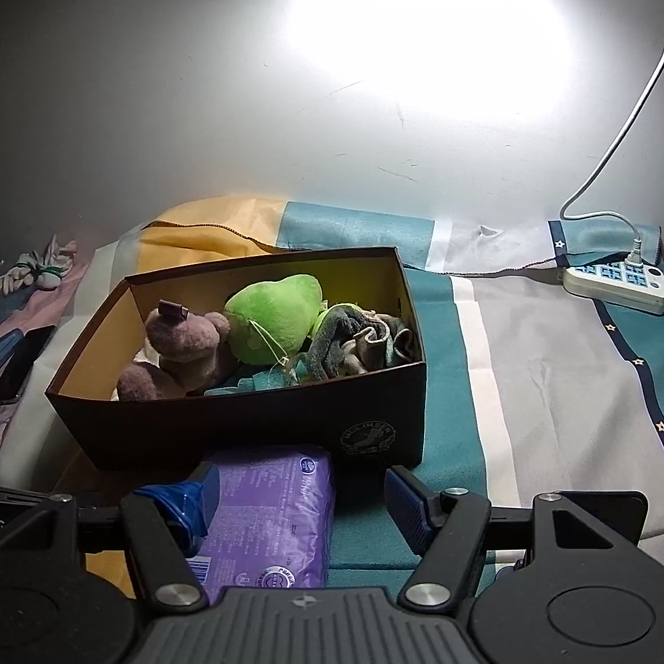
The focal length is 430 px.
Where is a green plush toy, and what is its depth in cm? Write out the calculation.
Position in the image: (272, 315)
Endpoints: (267, 281), (283, 358)
Size in pixels = √((283 − 267)² + (358 − 281)²) = 79 px
Actual size ≈ 7.4 cm
Distance from the camera = focal length × actual size / size in pixels = 430 × 7.4 / 79 = 40.3 cm
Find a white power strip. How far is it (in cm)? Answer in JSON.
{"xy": [638, 287], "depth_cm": 45.1}
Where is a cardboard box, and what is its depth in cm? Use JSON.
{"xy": [368, 416], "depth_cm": 31.0}
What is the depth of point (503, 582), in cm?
5.6
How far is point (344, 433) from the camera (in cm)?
32.1
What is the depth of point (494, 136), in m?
0.523
